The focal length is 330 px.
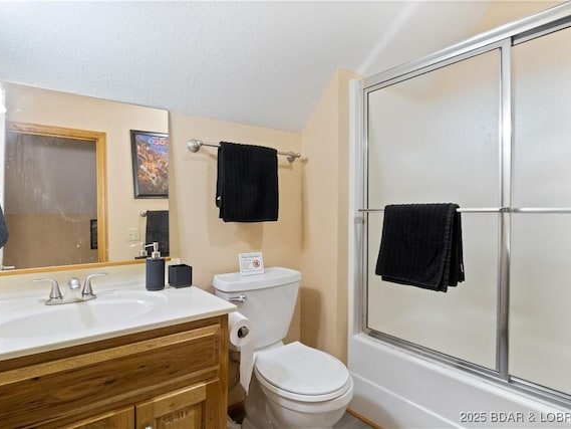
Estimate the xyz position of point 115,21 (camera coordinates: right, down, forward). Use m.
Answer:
(-0.65, -0.74, 1.26)

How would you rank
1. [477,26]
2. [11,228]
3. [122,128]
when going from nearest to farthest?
1. [11,228]
2. [122,128]
3. [477,26]

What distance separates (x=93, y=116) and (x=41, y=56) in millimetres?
263

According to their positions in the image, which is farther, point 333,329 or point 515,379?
point 333,329

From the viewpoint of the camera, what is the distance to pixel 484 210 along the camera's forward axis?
4.68ft

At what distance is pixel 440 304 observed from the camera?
205 centimetres

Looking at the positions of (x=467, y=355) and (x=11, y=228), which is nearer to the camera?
(x=11, y=228)

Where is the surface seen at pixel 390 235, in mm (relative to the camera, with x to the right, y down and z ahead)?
(519, 104, 1642)

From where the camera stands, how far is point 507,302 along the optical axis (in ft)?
4.88

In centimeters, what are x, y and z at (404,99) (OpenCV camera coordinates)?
(70, -67, 195)

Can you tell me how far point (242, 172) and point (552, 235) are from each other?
5.62ft

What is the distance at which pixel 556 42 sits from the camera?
5.71 ft

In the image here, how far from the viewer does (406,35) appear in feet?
6.11

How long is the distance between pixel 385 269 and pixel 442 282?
0.87 ft

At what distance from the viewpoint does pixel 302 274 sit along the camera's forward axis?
2.11 metres

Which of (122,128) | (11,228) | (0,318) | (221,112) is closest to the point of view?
(0,318)

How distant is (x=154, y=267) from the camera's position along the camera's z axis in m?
1.40

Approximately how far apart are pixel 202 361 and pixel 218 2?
4.55ft

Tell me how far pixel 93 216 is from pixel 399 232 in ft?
4.57

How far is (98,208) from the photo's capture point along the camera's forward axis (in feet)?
4.68

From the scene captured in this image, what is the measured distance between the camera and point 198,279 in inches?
67.6

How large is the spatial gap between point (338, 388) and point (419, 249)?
0.70 metres

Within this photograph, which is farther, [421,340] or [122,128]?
[421,340]
